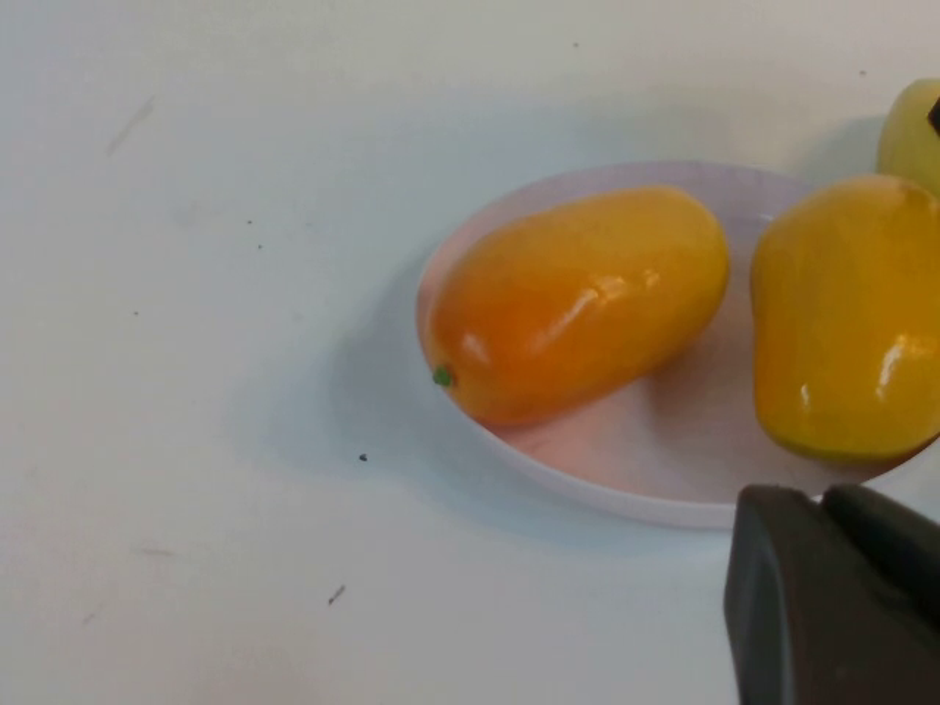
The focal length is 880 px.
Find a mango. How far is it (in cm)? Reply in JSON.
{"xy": [569, 301], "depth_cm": 26.0}
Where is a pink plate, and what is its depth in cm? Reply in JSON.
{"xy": [664, 451], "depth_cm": 28.3}
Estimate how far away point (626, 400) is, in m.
0.300
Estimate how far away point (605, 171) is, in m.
0.379
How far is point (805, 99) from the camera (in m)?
0.443
